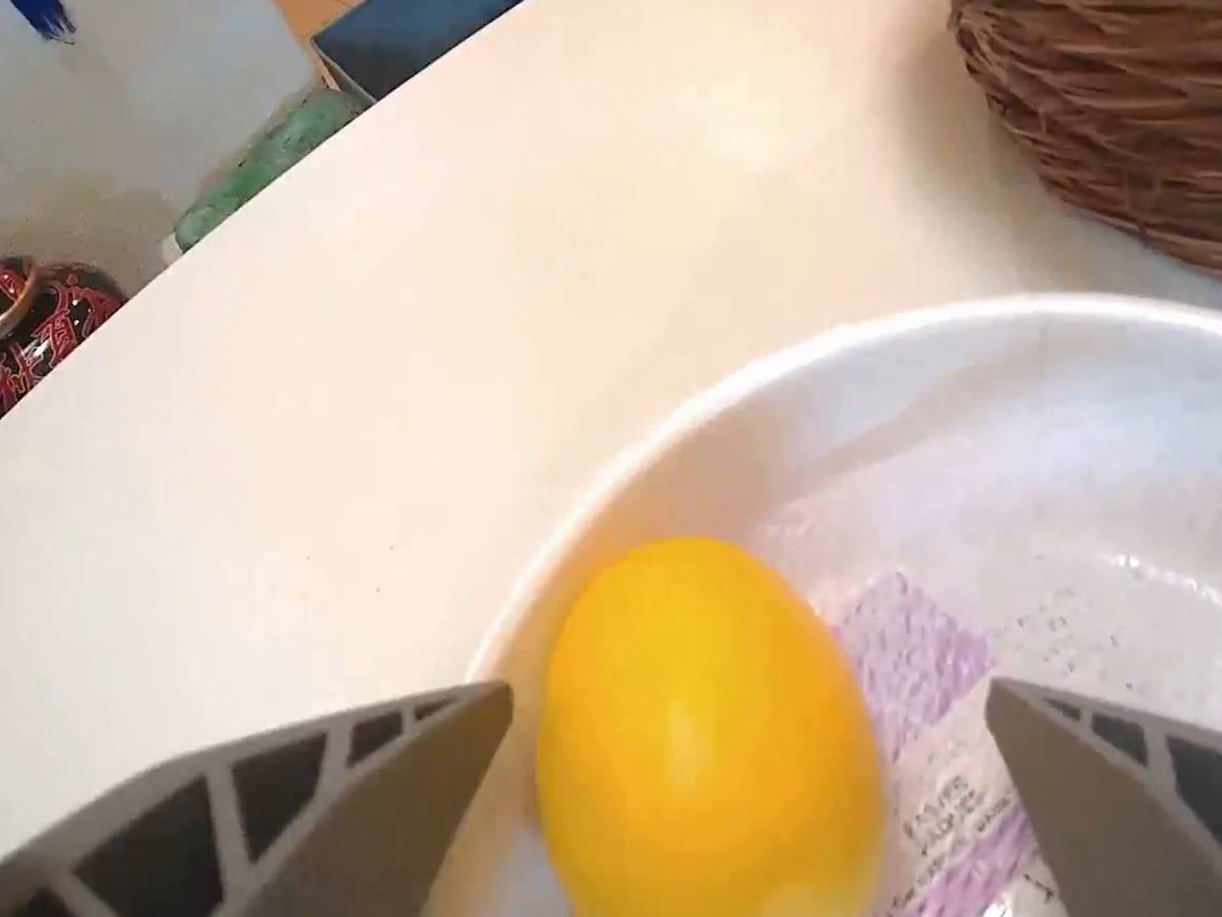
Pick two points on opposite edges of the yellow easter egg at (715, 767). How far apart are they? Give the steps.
Physical size ≈ 4.0 cm
Opposite edges: (536, 817), (872, 724)
Size in pixels = √((872 − 536)² + (817 − 724)²) = 349 px
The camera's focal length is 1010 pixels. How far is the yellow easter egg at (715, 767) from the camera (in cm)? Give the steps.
Depth = focal length × physical size ÷ size in pixels = 1010 × 4.0 ÷ 349 = 11.6 cm
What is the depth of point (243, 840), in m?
0.08
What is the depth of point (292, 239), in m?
0.28
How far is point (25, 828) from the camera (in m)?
0.19
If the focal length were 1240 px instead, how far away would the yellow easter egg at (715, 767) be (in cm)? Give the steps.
Depth = focal length × physical size ÷ size in pixels = 1240 × 4.0 ÷ 349 = 14.2 cm
